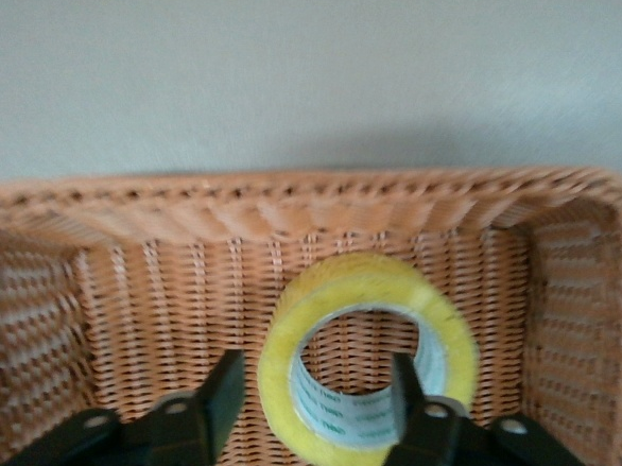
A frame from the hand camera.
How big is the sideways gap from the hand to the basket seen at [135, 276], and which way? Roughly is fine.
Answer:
left: 11 centimetres
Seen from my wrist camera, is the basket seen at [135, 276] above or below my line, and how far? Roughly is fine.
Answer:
up: 3 centimetres
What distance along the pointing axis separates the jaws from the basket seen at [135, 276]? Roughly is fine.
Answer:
8 centimetres
